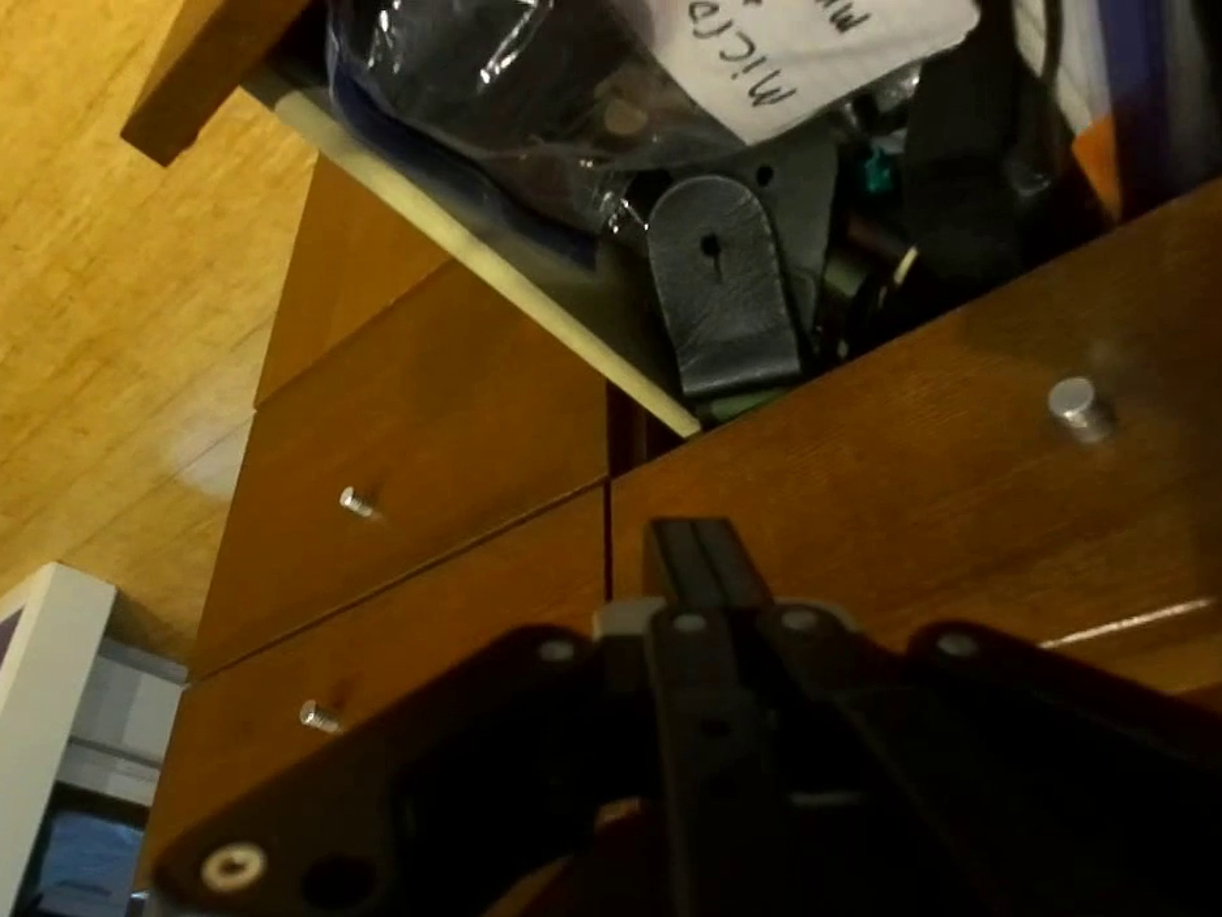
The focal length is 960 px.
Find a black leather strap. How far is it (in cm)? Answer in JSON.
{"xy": [726, 281], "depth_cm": 36.4}
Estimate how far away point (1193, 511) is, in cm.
23.6
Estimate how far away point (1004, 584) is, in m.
0.26
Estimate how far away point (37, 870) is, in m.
2.35
